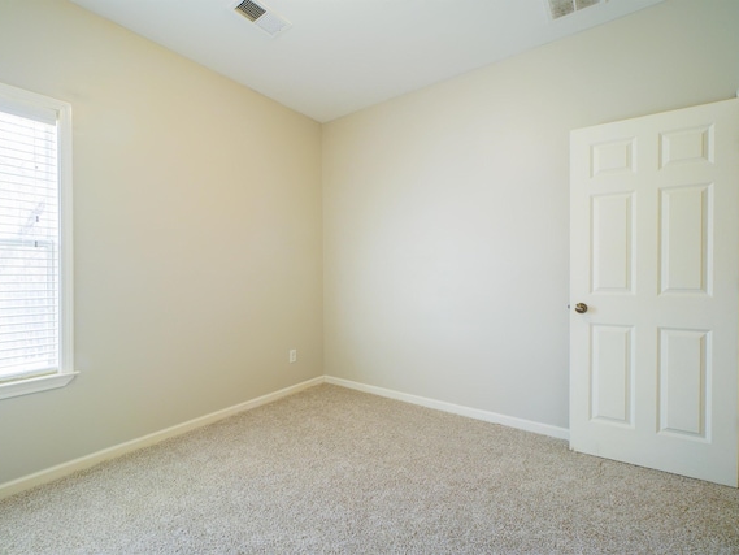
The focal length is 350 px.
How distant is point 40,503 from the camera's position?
5.86 ft

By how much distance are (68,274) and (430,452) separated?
2.52m

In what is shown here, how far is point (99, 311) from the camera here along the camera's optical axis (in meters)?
2.18

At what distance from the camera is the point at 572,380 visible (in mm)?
2445

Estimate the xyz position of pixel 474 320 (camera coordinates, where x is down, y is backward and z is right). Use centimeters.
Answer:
(35, -296, 86)

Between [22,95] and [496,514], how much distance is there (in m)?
3.35

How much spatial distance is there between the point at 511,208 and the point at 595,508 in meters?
1.94

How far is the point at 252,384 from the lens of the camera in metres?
3.12

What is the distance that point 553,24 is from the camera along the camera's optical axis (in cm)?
240

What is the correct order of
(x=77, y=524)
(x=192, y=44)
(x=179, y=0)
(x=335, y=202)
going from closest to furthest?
(x=77, y=524)
(x=179, y=0)
(x=192, y=44)
(x=335, y=202)

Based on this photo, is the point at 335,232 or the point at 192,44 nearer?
the point at 192,44

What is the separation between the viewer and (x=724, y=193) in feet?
6.67

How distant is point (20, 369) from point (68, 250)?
710mm

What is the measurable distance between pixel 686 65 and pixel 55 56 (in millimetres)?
3739

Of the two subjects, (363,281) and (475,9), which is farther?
(363,281)

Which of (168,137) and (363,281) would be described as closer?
(168,137)

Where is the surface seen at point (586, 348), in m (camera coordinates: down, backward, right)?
(0.47, -2.39, 1.42)

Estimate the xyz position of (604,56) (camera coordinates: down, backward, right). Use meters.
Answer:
(-1.47, -2.43, 1.56)

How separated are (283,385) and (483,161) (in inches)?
106

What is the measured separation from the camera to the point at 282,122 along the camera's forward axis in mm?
3390

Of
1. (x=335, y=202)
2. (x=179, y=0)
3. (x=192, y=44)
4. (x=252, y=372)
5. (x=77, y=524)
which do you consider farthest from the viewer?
(x=335, y=202)

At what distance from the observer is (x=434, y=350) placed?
3.18 metres

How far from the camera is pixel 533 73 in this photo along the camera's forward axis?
2.67 metres
